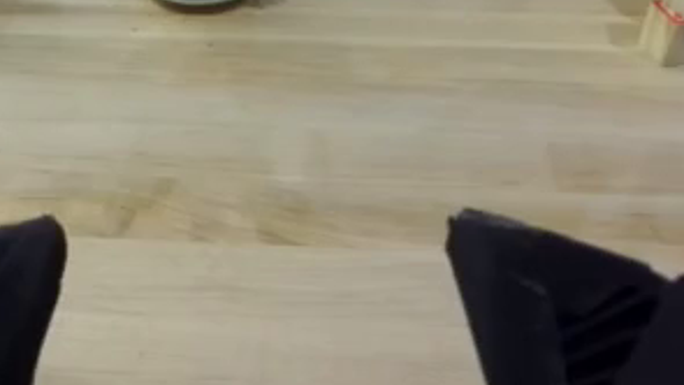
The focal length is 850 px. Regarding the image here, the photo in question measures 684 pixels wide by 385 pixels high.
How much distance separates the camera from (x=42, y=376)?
337 millimetres

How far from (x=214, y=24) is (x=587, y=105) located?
0.776 ft

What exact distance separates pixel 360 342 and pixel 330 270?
0.138 feet

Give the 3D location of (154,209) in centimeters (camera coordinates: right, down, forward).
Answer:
(-9.4, 0.9, 41.4)

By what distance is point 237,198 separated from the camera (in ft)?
1.39

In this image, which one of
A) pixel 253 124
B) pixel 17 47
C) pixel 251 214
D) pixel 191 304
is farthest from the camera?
pixel 17 47

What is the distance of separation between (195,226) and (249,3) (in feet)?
0.73

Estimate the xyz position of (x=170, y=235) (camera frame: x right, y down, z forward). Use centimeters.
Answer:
(-8.3, 2.1, 40.1)

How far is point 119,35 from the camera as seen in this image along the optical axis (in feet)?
1.75

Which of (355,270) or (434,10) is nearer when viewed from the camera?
(355,270)

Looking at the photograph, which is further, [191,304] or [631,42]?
[631,42]

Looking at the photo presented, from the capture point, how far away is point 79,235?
397 millimetres

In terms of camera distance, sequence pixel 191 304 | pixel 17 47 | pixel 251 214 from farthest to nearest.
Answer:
1. pixel 17 47
2. pixel 251 214
3. pixel 191 304

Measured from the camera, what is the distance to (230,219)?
0.41 meters

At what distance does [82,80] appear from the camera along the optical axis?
19.45 inches

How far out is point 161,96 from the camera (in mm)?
486

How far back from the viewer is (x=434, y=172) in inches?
17.72

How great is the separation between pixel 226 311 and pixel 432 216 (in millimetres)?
116

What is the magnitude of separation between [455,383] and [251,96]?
21.7 centimetres

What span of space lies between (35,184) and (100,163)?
0.04 metres

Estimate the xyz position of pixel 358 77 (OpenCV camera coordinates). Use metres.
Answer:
(0.009, -0.069, 0.512)

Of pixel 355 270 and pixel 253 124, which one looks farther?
pixel 253 124

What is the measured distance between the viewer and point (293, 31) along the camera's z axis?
548 mm
